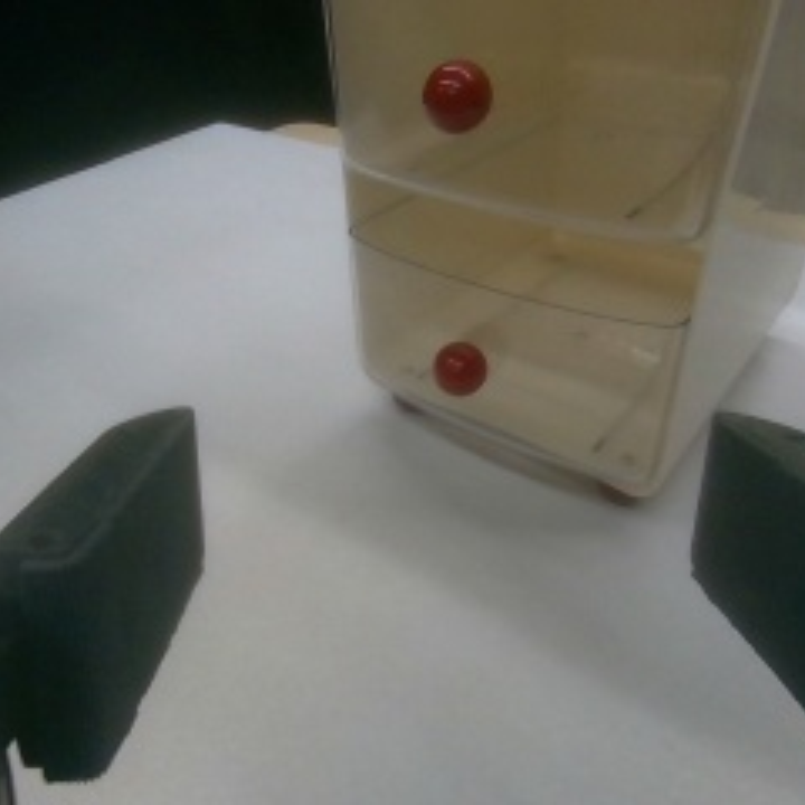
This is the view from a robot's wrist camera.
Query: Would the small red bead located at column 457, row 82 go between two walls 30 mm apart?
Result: yep
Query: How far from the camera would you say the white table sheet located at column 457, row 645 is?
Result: 216 mm
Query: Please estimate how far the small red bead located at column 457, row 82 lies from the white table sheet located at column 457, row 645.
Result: 155 mm
